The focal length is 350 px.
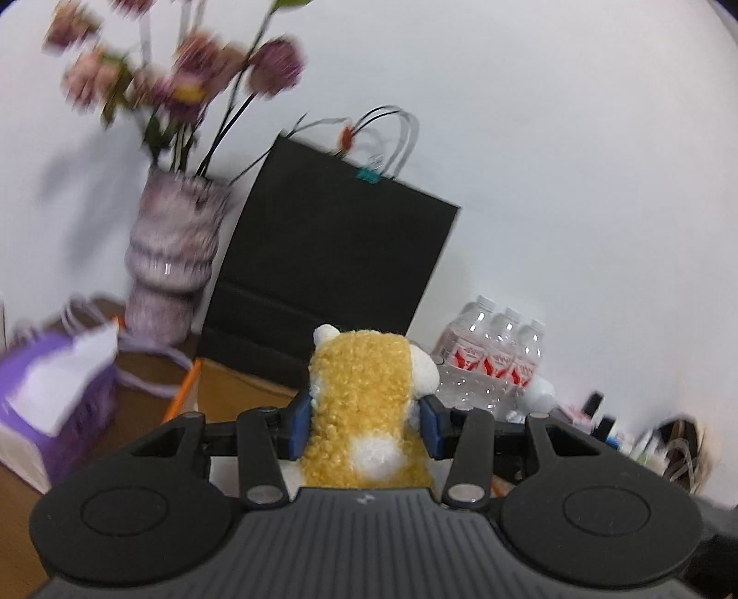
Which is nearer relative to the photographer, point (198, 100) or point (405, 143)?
point (198, 100)

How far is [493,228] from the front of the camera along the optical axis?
53.3 cm

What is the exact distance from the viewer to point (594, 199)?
53.4 cm

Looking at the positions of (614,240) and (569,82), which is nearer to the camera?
(569,82)

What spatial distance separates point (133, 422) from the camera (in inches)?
10.92

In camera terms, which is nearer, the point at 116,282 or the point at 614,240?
the point at 116,282

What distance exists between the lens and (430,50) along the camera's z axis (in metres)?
0.429

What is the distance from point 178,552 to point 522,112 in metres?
0.646

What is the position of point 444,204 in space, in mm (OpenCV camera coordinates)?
(96, -129, 401)

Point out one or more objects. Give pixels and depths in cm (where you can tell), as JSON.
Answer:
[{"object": "purple tissue box", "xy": [56, 401]}, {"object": "yellow-and-white plush toy", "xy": [369, 415], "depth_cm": 12.2}]

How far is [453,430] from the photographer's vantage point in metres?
0.104

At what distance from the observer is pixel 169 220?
1.171ft

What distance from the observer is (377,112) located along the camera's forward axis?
1.496 ft

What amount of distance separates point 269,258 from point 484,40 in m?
0.506

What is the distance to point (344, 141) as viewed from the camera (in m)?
0.412

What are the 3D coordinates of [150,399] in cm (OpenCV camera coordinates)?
(-24.0, 10.0, 32.0)

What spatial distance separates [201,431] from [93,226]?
0.591 meters

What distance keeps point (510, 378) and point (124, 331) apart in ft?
2.039
